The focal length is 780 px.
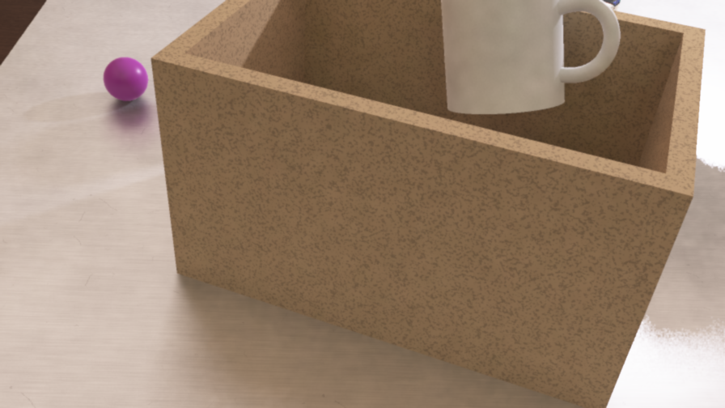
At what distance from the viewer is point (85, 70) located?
0.764 m

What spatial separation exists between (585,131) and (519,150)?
0.680 feet

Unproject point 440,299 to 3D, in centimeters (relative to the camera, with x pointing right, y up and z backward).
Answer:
(4.7, -5.8, -47.5)

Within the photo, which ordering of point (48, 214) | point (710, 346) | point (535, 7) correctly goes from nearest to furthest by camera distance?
point (535, 7)
point (710, 346)
point (48, 214)

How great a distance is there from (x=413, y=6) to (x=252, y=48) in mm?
125

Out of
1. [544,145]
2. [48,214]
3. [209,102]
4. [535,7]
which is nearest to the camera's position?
[544,145]

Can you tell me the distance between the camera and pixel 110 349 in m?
0.497

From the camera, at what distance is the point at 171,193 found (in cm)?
50.8

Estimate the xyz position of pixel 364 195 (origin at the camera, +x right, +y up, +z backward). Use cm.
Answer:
(0.1, 0.5, -44.9)

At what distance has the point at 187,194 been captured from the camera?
1.649ft

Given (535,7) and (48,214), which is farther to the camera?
(48,214)

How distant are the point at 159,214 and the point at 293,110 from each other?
0.708 ft

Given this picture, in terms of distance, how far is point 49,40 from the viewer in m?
0.809

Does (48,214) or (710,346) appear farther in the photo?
(48,214)

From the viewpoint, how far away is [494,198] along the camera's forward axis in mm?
417

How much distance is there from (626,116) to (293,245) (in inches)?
10.26

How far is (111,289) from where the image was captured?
1.764 ft

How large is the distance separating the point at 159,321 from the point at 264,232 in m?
0.096

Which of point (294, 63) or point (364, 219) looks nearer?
point (364, 219)

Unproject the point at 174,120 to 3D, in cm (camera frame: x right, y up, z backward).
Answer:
(-11.3, 5.0, -46.9)

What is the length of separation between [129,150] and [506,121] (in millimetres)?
316

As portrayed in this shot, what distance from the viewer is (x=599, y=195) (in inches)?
15.47

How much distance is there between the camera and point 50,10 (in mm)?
862
